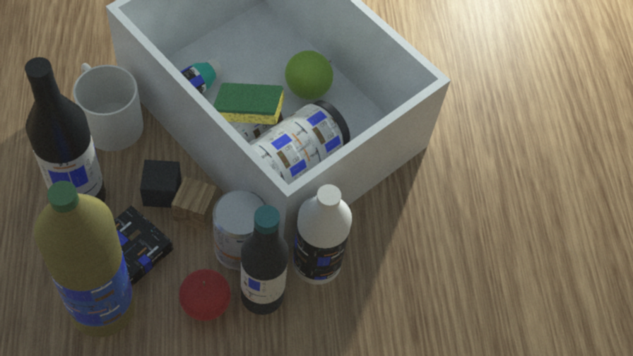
In this photo, of the box located at (140, 243) and the point at (374, 1), the more distant one is the point at (374, 1).
In this photo, of the mug located at (109, 97) and the can located at (234, 224), the more distant one is the mug.
The distance between the lens and the sponge located at (249, 102) is 1.2 m.
distance from the mug located at (109, 97) to the can located at (234, 224) is roughly 0.3 m
The point at (112, 340) sits 1.1 m from the camera.
